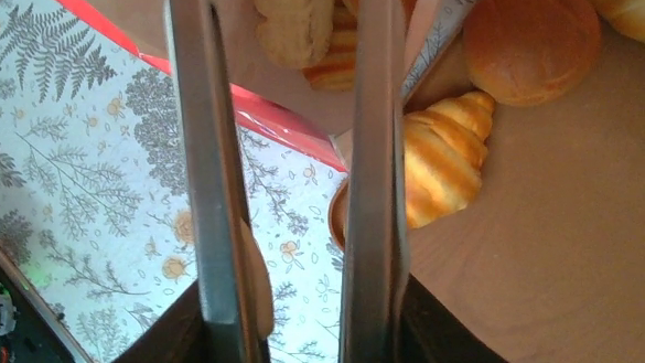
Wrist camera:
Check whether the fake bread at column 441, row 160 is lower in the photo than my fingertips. No
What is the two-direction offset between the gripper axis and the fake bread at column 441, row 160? Right: 99 millimetres, down: 74 millimetres
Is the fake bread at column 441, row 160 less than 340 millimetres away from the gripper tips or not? Yes
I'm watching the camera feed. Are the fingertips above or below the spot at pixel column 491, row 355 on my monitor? Above
